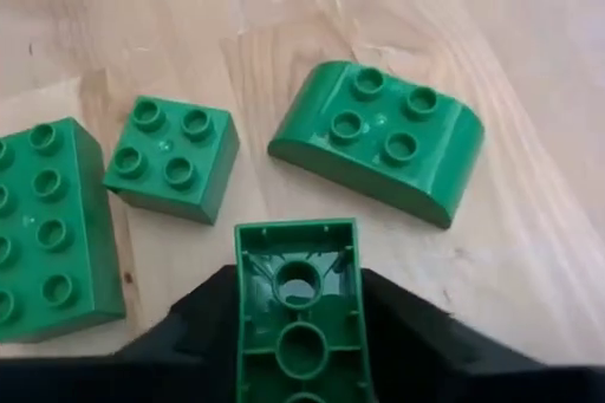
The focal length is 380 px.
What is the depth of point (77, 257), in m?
0.097
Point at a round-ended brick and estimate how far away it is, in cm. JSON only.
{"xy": [383, 141], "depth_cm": 10.0}
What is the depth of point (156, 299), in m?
0.108
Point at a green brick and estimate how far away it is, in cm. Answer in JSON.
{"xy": [300, 318], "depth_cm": 9.3}
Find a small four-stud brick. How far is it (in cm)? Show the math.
Pixel: (173, 156)
Endpoints: (158, 210), (187, 103)
Size in pixels = sqrt((187 - 158)**2 + (210 - 103)**2) = 111 px
True size ~ 3.1 cm
Distance = focal length * true size / size in pixels = 380 * 3.1 / 111 = 10.6 cm
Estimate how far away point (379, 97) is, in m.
0.103
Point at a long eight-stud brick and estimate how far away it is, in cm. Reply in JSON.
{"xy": [43, 228], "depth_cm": 9.9}
